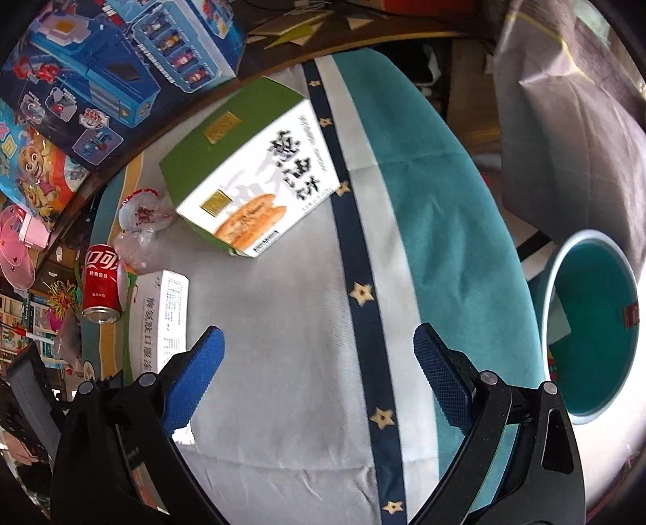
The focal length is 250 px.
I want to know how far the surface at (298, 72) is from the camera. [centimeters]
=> Approximately 27.9cm.
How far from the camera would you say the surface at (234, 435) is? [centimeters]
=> Approximately 16.2cm.
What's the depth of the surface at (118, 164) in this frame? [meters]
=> Approximately 0.345m.
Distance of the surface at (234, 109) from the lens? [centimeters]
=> Approximately 12.8cm.
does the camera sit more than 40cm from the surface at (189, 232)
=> No.
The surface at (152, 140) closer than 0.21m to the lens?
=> No.
